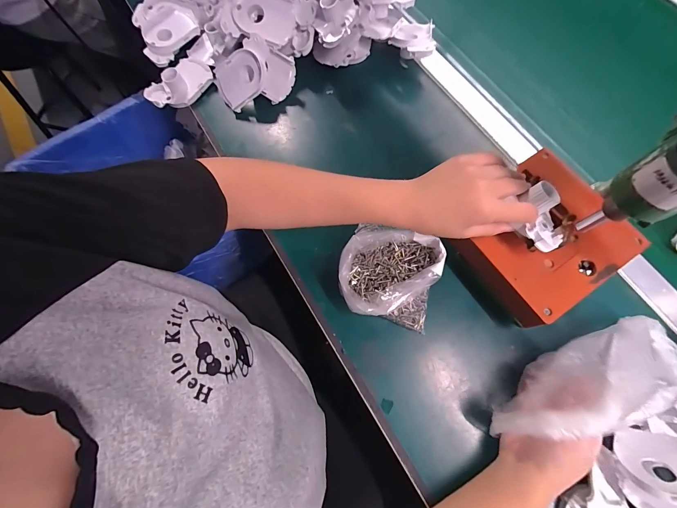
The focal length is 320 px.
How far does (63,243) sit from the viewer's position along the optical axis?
20.0 centimetres

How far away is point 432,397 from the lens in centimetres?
35.6

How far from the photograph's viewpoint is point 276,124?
1.615 ft

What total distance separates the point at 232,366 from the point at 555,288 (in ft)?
1.054

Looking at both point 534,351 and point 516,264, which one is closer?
point 516,264

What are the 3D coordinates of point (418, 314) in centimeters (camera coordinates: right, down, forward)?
(9.3, 7.0, 36.8)

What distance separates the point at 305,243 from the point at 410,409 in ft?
0.762

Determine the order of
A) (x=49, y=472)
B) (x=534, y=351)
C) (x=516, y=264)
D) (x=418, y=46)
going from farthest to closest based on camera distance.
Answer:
(x=418, y=46) > (x=534, y=351) > (x=516, y=264) > (x=49, y=472)

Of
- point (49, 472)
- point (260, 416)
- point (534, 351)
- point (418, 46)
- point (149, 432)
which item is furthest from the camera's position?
point (418, 46)

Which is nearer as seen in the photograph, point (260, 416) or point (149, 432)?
point (149, 432)

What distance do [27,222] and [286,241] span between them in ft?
0.840

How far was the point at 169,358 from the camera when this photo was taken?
9.33 inches

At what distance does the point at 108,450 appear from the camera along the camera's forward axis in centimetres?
19.1

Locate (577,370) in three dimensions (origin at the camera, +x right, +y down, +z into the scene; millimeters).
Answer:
(215, 105, 285)

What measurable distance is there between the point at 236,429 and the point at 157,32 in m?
0.584

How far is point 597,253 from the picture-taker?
0.330 metres

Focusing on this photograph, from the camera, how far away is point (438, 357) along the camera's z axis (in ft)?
1.214

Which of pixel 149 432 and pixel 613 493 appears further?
pixel 613 493

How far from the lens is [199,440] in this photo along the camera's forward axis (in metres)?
0.220

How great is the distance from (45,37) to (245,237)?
885mm

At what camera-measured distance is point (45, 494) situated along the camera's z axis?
165 millimetres

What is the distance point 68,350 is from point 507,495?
0.360m

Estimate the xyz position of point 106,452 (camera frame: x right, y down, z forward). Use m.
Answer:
(-0.140, 0.119, 0.190)
